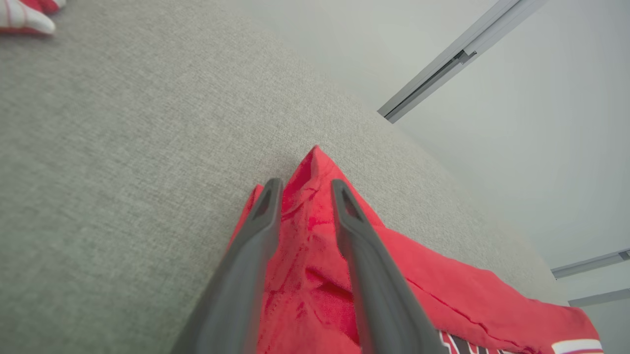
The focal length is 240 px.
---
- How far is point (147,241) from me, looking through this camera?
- About 3.9in.
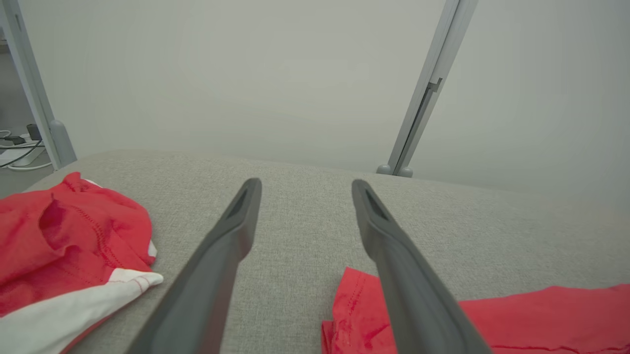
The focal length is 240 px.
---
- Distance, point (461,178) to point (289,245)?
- About 27.8in.
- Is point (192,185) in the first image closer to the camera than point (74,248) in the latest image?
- Yes.
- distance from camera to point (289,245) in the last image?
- About 9.5in.
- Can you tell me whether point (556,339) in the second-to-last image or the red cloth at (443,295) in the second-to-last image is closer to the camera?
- The red cloth at (443,295) in the second-to-last image.
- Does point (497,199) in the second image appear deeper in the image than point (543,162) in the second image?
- No.
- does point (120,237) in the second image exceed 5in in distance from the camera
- Yes.
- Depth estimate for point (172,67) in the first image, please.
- About 6.1in.
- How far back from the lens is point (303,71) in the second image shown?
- About 23.2in.
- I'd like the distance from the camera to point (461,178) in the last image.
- About 29.6in.
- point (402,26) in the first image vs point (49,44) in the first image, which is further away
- Point (402,26) in the first image.
